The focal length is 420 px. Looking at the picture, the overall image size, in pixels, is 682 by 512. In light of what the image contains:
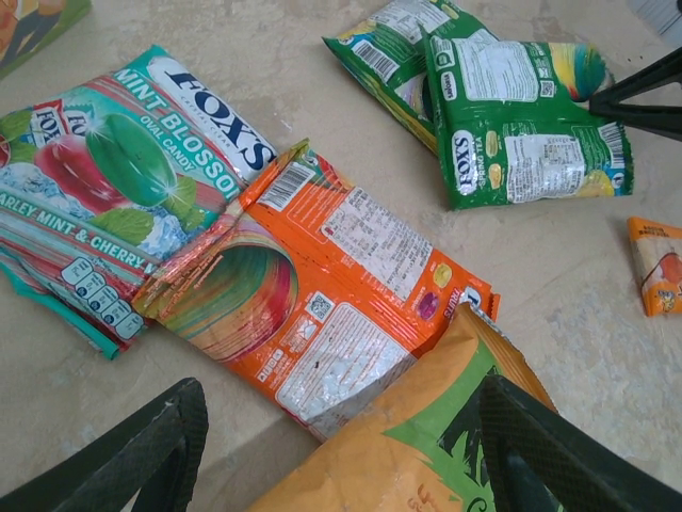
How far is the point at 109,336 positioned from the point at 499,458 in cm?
17.0

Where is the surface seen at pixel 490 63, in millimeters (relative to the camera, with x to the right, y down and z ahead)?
(114, -140, 305)

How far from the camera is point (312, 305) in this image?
0.20 metres

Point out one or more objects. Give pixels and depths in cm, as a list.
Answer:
- orange packet (341, 288): 21.1 cm

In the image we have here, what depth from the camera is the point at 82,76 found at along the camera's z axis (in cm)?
25.6

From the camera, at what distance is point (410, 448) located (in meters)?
0.17

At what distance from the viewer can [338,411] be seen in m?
0.20

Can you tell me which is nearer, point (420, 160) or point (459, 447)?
point (459, 447)

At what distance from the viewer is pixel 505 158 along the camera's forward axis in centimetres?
29.0

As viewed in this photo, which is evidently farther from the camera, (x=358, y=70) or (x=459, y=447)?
(x=358, y=70)

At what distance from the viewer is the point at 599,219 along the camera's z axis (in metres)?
0.34

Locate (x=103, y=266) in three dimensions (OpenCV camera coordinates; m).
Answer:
(-0.106, 0.006, 0.187)

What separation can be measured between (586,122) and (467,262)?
0.15 m

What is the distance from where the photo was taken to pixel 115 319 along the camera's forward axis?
186 millimetres

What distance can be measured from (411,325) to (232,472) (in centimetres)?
11.1

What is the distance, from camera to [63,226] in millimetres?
185

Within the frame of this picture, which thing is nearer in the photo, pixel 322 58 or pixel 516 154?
pixel 516 154

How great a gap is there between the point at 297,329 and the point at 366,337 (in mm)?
35
